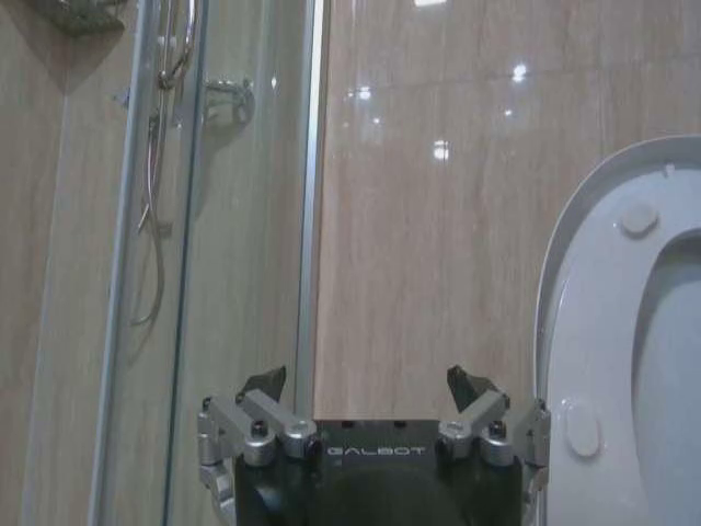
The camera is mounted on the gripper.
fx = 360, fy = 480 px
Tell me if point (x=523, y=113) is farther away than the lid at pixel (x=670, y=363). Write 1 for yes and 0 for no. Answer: 1
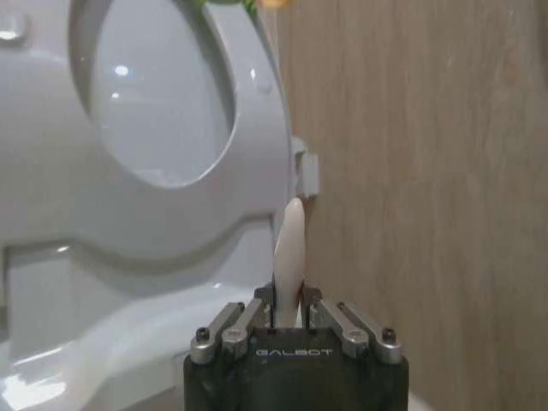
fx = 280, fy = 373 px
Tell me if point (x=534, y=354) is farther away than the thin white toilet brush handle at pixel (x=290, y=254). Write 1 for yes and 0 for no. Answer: 1
